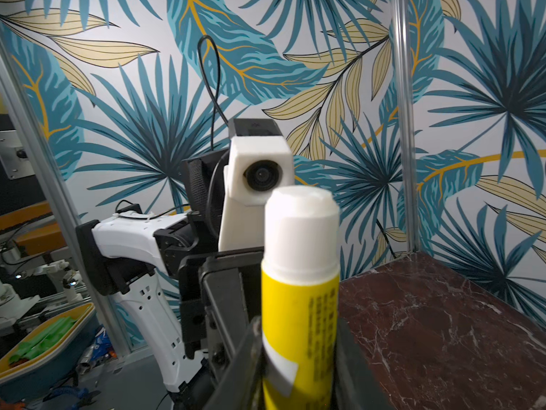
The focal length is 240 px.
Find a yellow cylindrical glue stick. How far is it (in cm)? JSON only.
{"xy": [300, 264], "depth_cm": 6.7}
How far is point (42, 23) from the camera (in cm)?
52.7
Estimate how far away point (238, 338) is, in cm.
11.5
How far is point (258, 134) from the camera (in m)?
0.134
